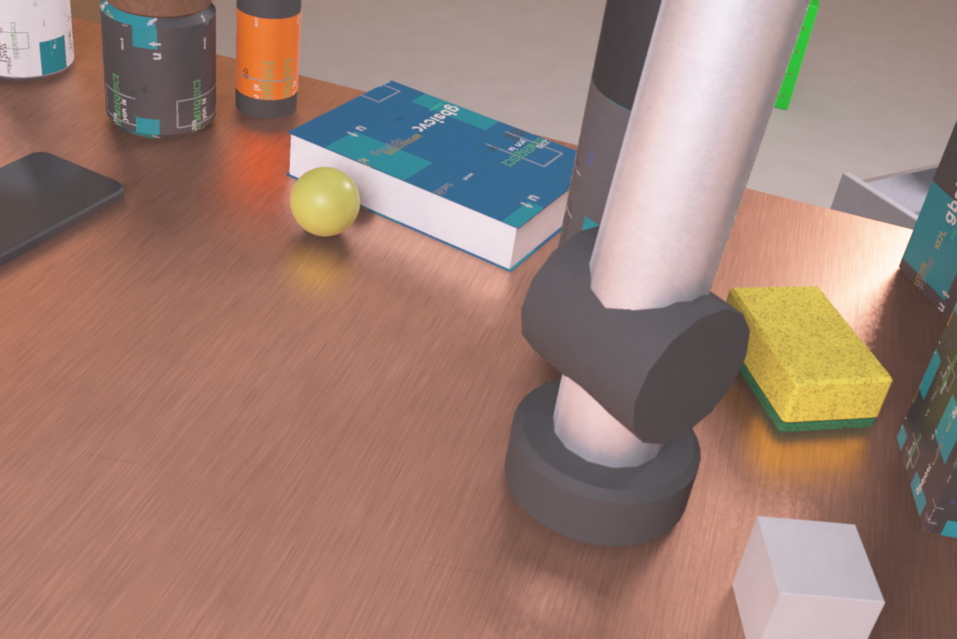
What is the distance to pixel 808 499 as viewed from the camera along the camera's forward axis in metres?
0.582

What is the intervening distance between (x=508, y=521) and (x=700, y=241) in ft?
0.541

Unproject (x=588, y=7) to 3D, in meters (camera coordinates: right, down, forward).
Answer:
(0.281, -0.796, 2.955)

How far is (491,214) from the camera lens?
0.710 m

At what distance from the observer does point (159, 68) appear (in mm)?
766

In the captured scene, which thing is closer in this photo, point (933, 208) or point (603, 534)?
point (603, 534)

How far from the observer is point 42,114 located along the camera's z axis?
2.654 feet

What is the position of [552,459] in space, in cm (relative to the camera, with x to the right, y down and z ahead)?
(3.4, 6.4, 52.8)

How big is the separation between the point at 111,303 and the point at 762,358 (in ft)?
1.182

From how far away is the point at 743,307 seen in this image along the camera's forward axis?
65.8cm

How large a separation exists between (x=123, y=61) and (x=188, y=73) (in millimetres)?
42

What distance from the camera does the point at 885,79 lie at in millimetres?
2806

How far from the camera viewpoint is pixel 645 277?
1.555 ft

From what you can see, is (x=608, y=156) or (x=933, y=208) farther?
(x=933, y=208)

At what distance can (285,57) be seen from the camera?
82.7 centimetres

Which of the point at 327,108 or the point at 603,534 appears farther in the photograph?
the point at 327,108

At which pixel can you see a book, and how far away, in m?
(443, 170), 0.748 m

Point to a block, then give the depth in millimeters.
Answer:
(806, 582), 473 millimeters

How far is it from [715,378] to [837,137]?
2128 mm
